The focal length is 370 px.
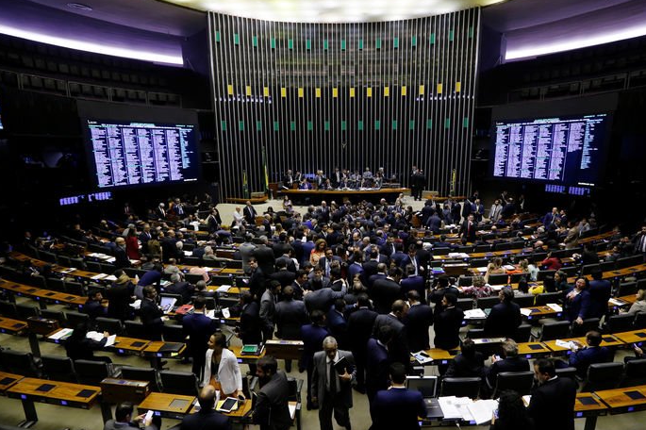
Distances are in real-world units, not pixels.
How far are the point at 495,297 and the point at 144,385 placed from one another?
5.10 meters

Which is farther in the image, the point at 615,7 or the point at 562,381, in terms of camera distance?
the point at 615,7

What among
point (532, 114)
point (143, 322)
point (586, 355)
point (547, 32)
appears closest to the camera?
point (586, 355)

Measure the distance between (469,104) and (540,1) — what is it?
498cm

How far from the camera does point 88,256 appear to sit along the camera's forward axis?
31.2ft

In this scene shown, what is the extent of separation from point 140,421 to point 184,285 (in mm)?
2730

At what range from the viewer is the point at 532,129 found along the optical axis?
45.4 feet

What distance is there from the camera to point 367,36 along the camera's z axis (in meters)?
18.9

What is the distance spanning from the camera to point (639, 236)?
336 inches

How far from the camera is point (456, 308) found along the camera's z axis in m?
4.48

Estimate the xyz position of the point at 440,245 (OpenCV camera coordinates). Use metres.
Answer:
(2.99, 0.78, 9.23)

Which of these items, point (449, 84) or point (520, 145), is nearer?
point (520, 145)

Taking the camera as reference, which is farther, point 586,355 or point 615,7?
point 615,7

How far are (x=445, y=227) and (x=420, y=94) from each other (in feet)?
32.0

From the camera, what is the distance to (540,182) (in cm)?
1346

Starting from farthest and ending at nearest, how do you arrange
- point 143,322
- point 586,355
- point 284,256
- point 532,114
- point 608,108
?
point 532,114, point 608,108, point 284,256, point 143,322, point 586,355

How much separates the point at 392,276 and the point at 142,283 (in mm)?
4326

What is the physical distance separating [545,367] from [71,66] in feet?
59.5

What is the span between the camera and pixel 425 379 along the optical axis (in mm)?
3608

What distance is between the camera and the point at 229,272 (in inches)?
331

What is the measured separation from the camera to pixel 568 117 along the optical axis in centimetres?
1251

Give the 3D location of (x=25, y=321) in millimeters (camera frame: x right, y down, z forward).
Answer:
(-4906, 1765, 6380)

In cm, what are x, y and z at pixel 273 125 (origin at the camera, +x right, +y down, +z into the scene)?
(-252, -466, 1976)
